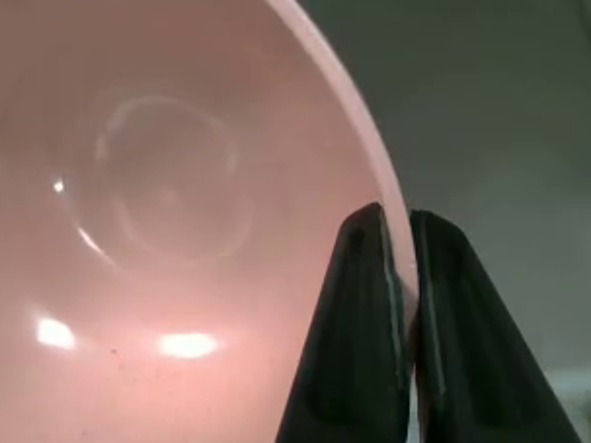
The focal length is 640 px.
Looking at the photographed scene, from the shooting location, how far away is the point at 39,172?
18.5 centimetres

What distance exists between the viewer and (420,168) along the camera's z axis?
31.8 cm

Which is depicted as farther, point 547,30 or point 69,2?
point 547,30

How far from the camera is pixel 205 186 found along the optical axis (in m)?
0.174

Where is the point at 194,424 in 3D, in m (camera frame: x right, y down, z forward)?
(-0.026, 0.053, 0.167)

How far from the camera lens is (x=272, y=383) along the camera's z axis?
0.160 metres

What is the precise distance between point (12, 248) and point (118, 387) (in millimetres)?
49

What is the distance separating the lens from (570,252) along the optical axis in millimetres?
264

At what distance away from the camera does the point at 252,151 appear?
0.162 m

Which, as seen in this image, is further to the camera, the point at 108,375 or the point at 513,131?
the point at 513,131

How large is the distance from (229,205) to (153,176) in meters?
0.024

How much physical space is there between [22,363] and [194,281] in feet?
0.170

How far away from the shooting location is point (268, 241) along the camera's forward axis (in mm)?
166

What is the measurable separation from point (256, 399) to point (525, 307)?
0.142 m

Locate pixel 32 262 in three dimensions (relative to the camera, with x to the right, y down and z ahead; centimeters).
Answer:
(-7.4, 1.2, 18.8)

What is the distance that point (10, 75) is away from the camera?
16.9 centimetres

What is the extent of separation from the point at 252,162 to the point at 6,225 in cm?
7.5

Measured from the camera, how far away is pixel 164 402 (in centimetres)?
17.4

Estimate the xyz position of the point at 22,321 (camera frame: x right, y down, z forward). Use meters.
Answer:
(-0.076, 0.028, 0.185)

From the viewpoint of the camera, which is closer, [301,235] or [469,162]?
[301,235]

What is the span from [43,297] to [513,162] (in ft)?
0.707
